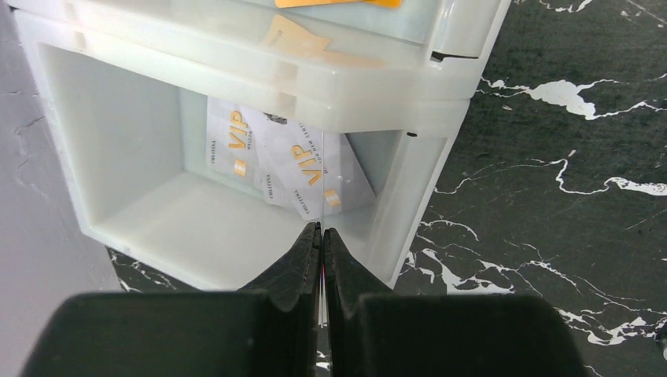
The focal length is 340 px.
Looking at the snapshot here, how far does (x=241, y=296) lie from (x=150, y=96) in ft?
0.654

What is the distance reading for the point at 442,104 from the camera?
127mm

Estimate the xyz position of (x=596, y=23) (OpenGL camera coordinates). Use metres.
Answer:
(0.106, 0.066, -0.132)

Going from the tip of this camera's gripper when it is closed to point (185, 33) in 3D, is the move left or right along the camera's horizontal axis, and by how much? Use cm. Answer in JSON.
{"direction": "left", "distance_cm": 4.6}

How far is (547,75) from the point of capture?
0.479 ft

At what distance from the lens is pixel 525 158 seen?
16.6cm

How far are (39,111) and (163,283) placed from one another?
0.188 metres

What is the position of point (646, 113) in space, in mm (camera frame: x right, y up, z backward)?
(133, 33, -140)

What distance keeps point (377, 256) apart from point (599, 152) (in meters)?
0.112

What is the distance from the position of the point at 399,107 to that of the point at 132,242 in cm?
15.9

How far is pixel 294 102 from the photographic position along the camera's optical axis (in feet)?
0.361

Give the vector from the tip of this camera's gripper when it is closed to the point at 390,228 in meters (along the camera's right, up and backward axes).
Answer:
(0.032, 0.000, -0.013)

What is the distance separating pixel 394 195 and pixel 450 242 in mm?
74

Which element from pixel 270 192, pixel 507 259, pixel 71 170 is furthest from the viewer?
pixel 270 192

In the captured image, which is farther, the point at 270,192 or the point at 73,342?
the point at 270,192

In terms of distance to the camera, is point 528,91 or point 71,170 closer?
point 528,91

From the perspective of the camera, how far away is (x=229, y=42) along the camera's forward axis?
0.362 feet

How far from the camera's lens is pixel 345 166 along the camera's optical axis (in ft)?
0.653

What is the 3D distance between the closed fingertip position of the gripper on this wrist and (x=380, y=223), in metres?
0.030

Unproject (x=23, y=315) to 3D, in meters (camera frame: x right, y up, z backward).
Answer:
(-0.266, -0.108, -0.294)

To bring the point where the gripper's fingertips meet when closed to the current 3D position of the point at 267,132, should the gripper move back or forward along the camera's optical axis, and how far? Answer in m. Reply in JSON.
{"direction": "forward", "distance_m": 0.057}

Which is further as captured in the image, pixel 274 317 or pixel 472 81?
pixel 472 81

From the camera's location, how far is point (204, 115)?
0.218 m

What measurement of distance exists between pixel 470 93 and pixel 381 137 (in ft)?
0.206

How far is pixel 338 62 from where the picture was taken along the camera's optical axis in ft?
0.362

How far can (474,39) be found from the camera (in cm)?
11.7

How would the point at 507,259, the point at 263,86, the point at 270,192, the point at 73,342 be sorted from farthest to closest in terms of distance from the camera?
the point at 270,192 → the point at 507,259 → the point at 263,86 → the point at 73,342
